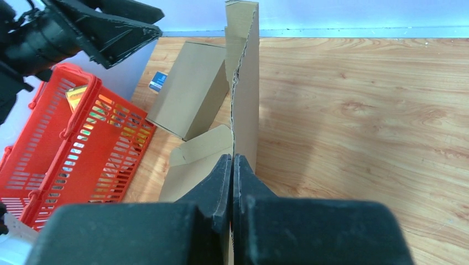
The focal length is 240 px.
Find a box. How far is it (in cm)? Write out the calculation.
Pixel: (196, 88)
Edges: (172, 133), (217, 45)
Span in the image = sqrt((217 - 172)**2 + (133 - 45)**2) = 99 px
Real span ~ 25.6 cm
Distance from the camera = focal length * real span / span in the image = 240 * 25.6 / 99 = 62.1 cm
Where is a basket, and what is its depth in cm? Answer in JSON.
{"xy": [69, 164], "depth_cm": 56.2}
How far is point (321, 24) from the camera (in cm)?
55.0
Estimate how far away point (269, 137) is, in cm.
52.7
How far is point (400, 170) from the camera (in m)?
0.38
